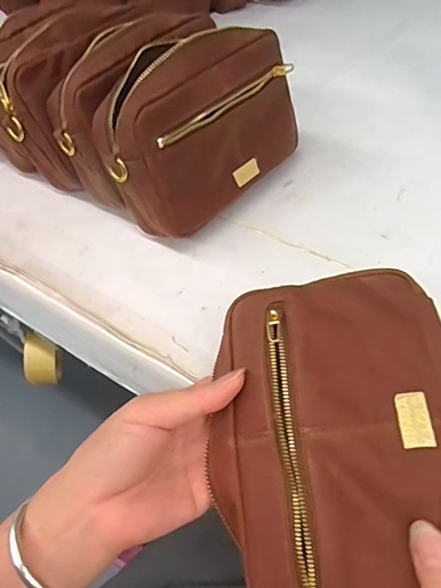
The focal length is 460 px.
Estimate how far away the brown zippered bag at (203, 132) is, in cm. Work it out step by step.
Opposite edges: (203, 30), (202, 227)
Actual size ≈ 17.7 cm
Apparent size = sqrt((203 - 202)^2 + (227 - 30)^2) = 197 px
Depth = focal length * actual size / apparent size = 460 * 17.7 / 197 = 41.3 cm
